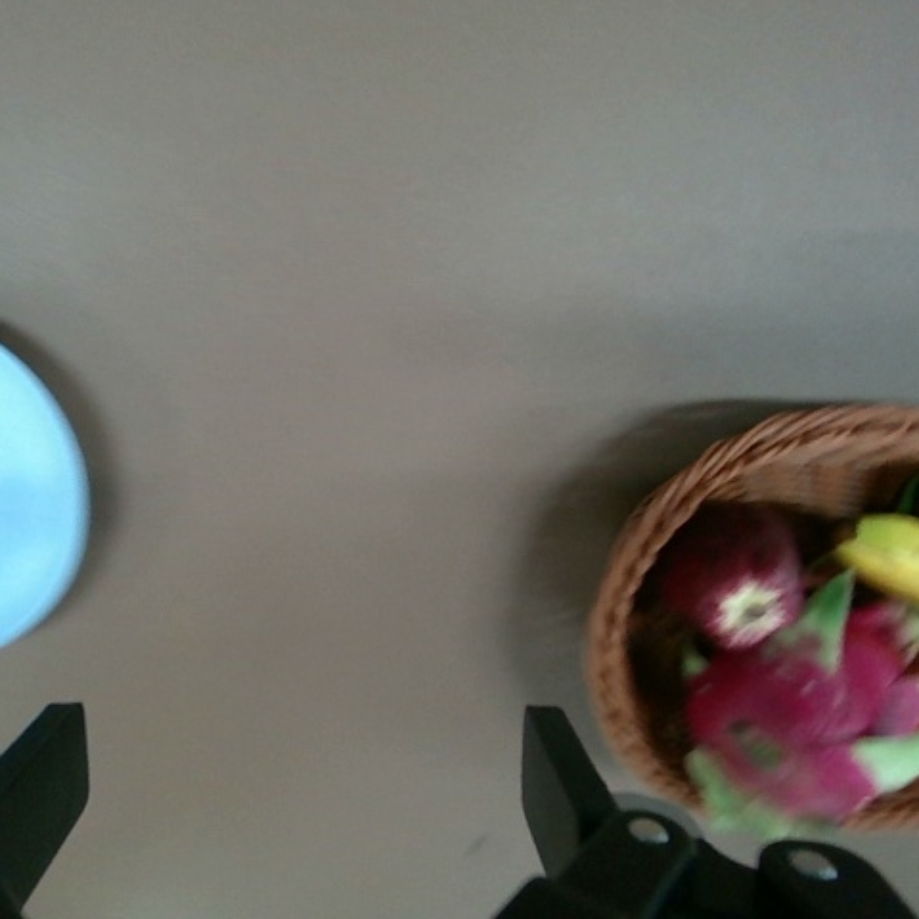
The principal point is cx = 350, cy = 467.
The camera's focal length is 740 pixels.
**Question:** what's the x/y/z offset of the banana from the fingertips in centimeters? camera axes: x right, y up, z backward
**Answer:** (29.2, 1.8, -21.2)

